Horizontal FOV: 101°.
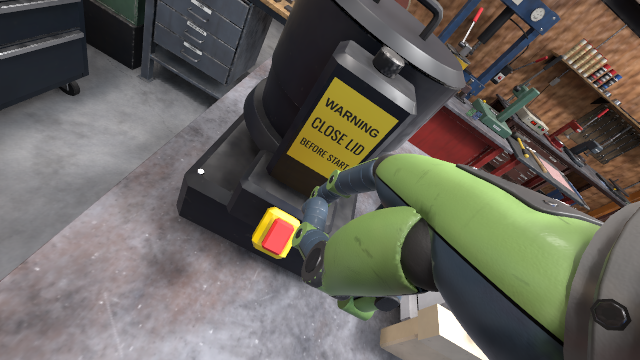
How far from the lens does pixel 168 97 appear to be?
1.773 meters

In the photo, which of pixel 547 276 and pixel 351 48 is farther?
pixel 351 48

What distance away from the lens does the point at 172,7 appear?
1.407m

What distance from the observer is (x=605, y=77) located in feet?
9.957

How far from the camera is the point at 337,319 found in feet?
1.642

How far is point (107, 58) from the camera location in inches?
67.31

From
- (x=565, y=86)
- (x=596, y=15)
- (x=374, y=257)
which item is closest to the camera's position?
(x=374, y=257)

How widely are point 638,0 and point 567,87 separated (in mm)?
959

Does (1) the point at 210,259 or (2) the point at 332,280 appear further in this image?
(1) the point at 210,259

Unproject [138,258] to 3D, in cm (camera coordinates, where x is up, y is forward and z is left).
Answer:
(-11.8, 39.8, 27.3)

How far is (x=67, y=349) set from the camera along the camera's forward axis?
0.309m

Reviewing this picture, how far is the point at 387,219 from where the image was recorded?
0.277 feet

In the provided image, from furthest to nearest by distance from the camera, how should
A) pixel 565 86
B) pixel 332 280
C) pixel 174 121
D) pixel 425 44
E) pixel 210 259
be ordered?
pixel 565 86, pixel 174 121, pixel 210 259, pixel 425 44, pixel 332 280

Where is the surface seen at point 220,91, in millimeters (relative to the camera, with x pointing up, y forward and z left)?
(590, 1765, 664)

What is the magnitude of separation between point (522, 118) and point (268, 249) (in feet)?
12.483

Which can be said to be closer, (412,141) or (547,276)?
(547,276)

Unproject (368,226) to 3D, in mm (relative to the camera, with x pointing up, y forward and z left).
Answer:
(-16, 88, -16)

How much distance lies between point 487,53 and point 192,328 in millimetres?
4152

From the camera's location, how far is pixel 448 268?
0.208 ft

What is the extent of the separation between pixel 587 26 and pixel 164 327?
14.961 feet

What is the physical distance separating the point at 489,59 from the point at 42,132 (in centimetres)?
426.8

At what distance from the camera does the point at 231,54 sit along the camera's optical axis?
1502mm

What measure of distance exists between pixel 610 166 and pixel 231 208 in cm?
564.6
